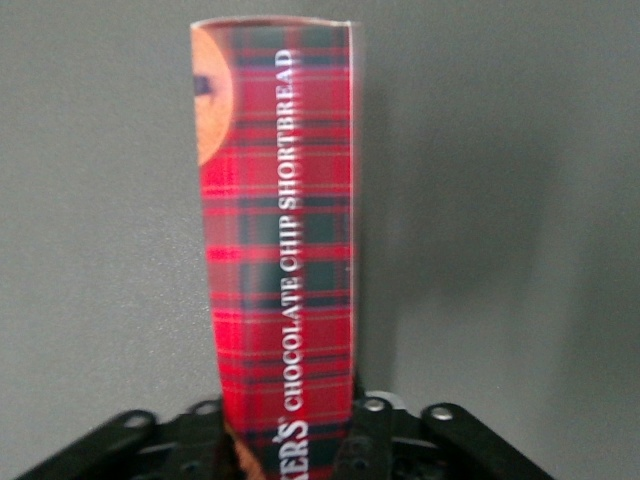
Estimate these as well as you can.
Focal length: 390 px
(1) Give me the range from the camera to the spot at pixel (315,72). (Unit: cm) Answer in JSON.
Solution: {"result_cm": 9.5}
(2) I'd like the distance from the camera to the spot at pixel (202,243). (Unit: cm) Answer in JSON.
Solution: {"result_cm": 18.1}
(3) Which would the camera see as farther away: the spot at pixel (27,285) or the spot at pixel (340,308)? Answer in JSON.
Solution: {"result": "spot at pixel (27,285)"}
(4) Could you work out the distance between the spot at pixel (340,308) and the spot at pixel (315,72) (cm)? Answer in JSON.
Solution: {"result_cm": 6.1}
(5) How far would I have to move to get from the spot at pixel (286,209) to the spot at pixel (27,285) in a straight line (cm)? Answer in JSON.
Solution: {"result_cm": 15.0}
